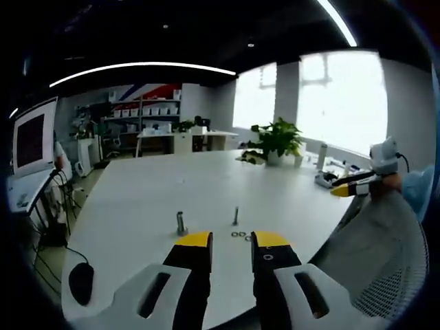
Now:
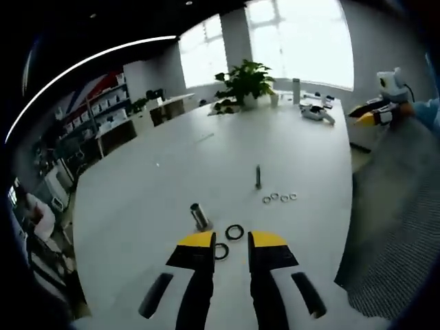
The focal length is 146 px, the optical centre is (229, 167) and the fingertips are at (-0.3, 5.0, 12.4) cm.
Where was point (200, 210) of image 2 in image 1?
[182, 217]
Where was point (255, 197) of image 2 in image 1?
[228, 229]
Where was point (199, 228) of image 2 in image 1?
[178, 230]
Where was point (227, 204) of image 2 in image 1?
[206, 226]
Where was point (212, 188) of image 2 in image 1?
[204, 212]
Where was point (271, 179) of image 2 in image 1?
[249, 222]
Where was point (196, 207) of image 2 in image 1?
[180, 214]
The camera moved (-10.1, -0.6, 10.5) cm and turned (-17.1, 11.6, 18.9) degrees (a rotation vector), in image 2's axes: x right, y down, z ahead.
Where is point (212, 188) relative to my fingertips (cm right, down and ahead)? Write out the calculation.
Match in image 1: (204, 212)
Lens distortion: small
Without the rotation = (204, 212) rotated by (17.1, -11.6, -18.9) degrees = (184, 179)
Parallax in x = 184 − 212 = -28 px
Pixels from centre = 184 − 229 = -45 px
Depth = (focal length × move right − pixels from centre × move ahead) ÷ parallax = (146 × (-10.1) − (-45) × 10.5) ÷ (-28) = (-1474.6 − (-472.5)) ÷ (-28) = -1002.1 ÷ (-28) = 35.8 cm
Right of the camera ≈ -4.2 cm
Down from the camera ≈ 5.3 cm
Offset = (right, down, depth) − fingertips = (-4.2, 5.3, 35.8) − (-0.3, 5.0, 12.4) = (-3.9, 0.3, 23.4) cm
Between the fingers? no
